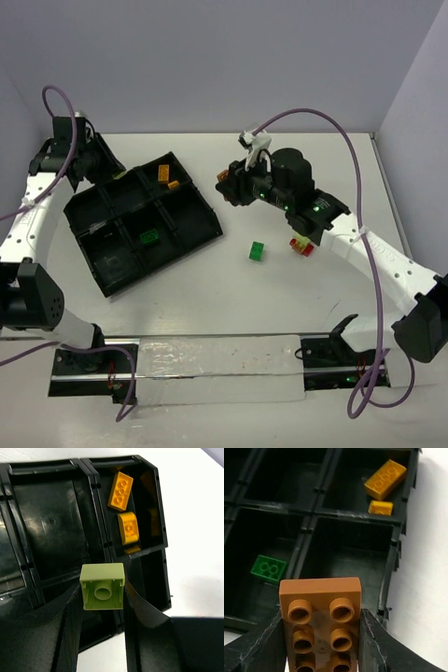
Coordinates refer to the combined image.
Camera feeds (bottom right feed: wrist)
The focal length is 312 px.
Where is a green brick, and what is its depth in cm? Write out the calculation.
Location: (268, 568)
Edges: (264, 579), (272, 557)
Span in pixels = sqrt((272 - 264)^2 + (579 - 557)^2) = 23 px
True span ≈ 3.6 cm
Depth = focal length * true span / span in pixels = 312 * 3.6 / 23 = 48.8 cm
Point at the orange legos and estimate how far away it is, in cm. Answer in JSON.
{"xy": [385, 478], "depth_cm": 48.8}
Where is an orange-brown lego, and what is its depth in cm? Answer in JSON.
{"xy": [321, 625], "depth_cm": 13.0}
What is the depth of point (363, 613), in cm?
13.1
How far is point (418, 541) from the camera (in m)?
0.459
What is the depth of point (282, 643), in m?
0.125
